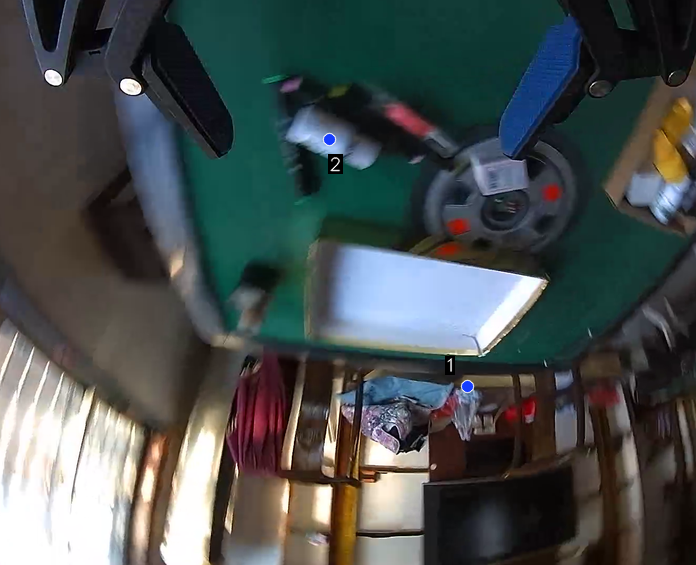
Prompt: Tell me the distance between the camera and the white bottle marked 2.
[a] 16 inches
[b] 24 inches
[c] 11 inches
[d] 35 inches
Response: [c]

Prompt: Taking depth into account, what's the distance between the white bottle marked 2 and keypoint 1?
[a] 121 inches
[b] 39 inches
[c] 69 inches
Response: [c]

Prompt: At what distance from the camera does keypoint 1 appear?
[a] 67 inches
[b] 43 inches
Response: [a]

